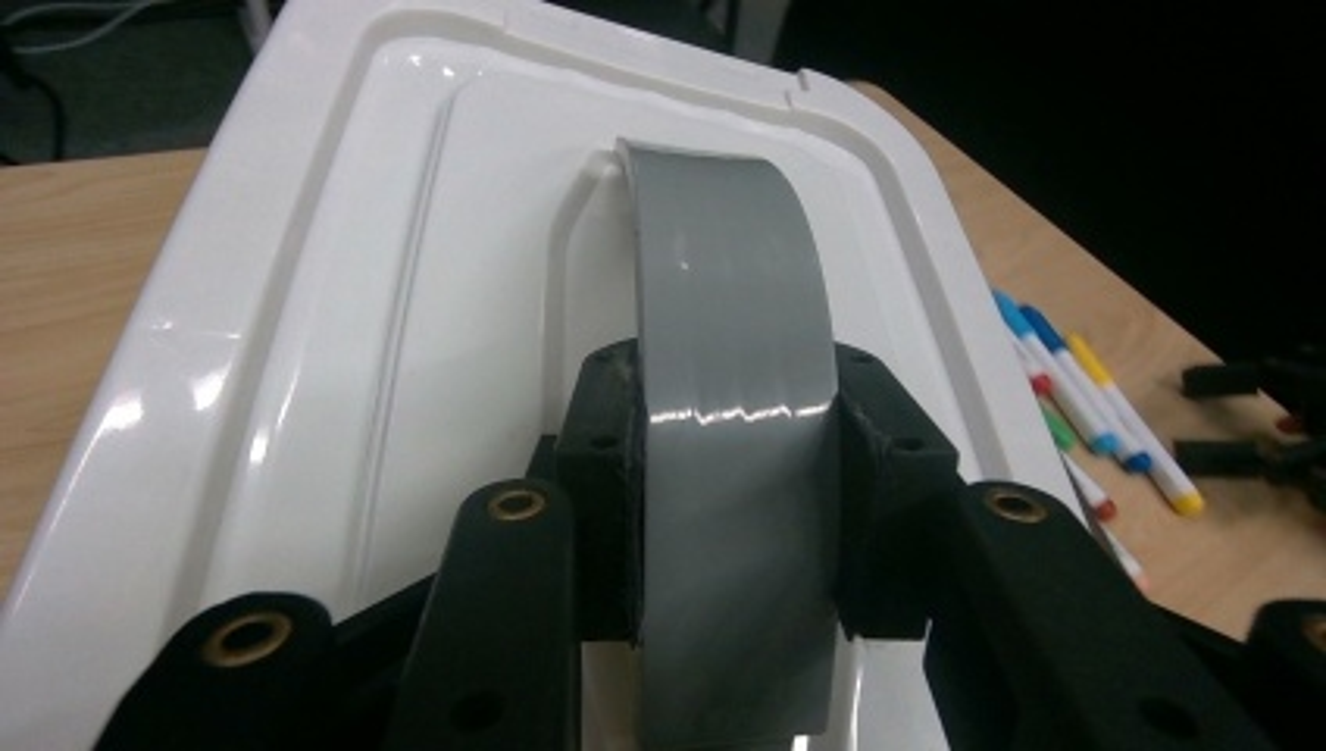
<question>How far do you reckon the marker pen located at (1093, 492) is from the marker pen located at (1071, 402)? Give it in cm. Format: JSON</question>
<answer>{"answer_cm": 7.0}</answer>
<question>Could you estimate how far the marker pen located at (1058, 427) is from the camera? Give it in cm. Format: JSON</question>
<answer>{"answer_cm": 42.1}</answer>
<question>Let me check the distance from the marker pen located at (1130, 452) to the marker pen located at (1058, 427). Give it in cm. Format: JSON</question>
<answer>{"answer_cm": 4.1}</answer>
